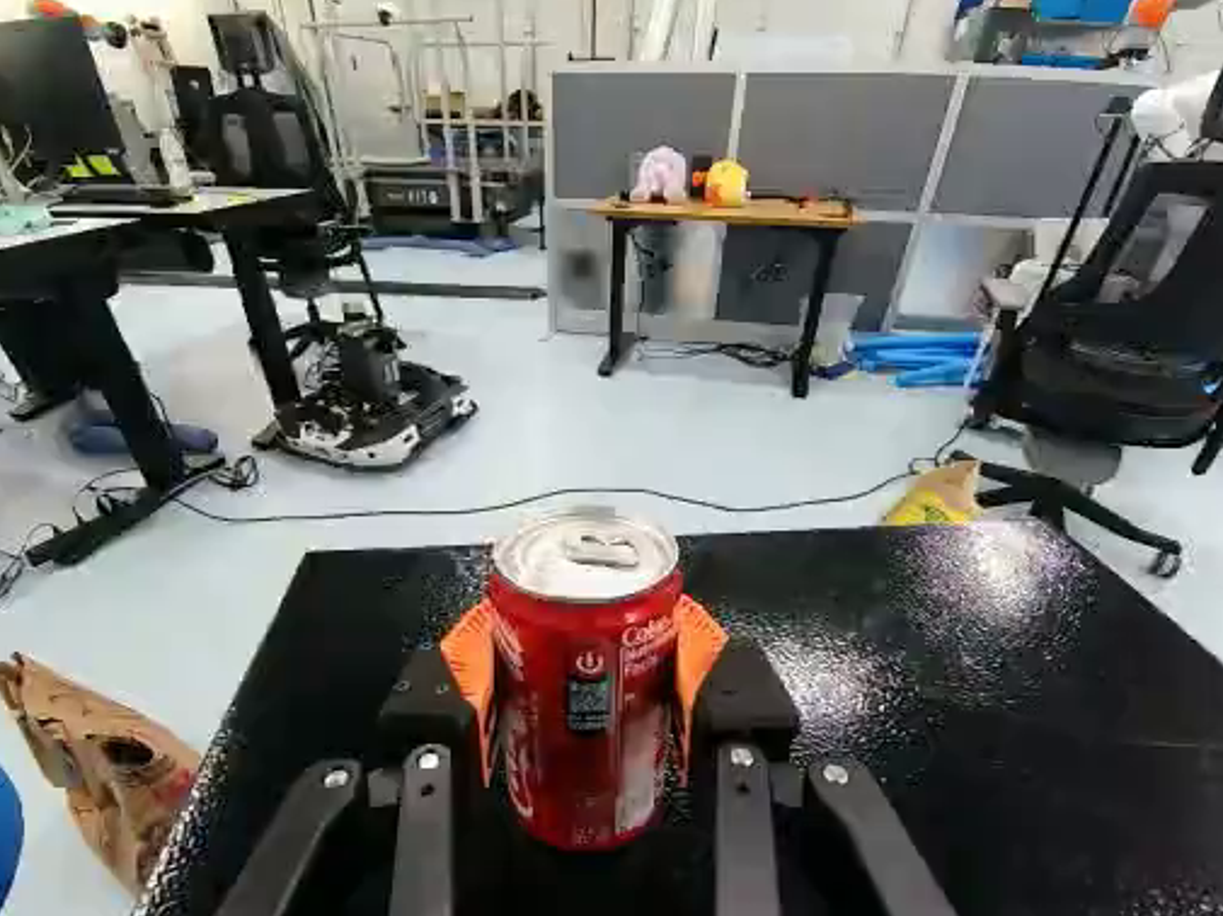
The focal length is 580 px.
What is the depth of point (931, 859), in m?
0.20
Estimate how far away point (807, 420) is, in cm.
233.0
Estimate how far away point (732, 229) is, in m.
2.64
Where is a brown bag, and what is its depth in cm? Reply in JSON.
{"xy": [124, 769], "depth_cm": 74.5}
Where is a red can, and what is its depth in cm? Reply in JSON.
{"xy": [587, 580], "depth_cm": 15.6}
